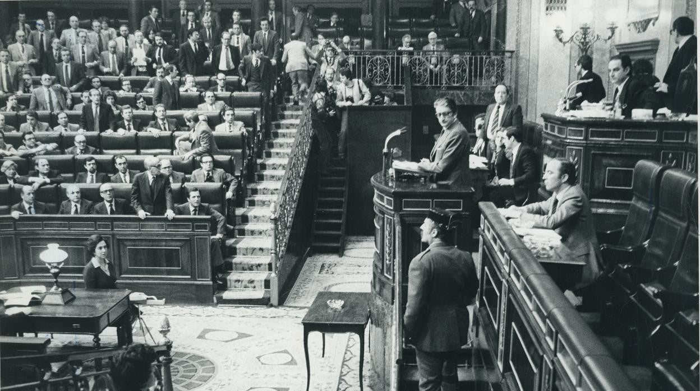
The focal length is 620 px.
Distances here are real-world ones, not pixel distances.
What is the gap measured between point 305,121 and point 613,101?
4.53 metres

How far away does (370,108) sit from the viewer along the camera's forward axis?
1009 centimetres

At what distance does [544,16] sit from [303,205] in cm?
487

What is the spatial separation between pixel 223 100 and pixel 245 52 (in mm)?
1602

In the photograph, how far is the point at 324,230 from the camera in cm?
955

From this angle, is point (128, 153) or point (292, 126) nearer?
point (128, 153)

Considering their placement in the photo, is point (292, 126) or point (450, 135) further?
point (292, 126)

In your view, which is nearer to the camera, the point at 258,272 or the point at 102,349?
the point at 102,349

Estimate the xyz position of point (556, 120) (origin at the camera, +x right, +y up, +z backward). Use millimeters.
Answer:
(2099, 760, -6273)

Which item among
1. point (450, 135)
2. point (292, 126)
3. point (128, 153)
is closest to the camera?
point (450, 135)

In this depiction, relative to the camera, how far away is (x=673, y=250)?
3516mm

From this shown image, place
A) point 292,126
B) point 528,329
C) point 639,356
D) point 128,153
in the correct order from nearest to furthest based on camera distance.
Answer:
1. point 528,329
2. point 639,356
3. point 128,153
4. point 292,126

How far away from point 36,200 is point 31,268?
3.14 ft

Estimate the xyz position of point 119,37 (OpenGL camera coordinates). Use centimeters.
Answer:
(-428, 294, -1147)

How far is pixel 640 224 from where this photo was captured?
4020 millimetres

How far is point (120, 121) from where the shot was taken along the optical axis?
937cm

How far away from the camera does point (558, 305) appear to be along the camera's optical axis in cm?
205

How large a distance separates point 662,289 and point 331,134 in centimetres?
787

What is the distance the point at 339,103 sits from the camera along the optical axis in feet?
33.2

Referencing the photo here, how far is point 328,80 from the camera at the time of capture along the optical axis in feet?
34.9

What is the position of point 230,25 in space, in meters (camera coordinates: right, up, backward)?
(-2.89, 4.11, -14.92)

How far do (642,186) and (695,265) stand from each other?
40.3 inches

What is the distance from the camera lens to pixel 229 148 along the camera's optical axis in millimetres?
8781
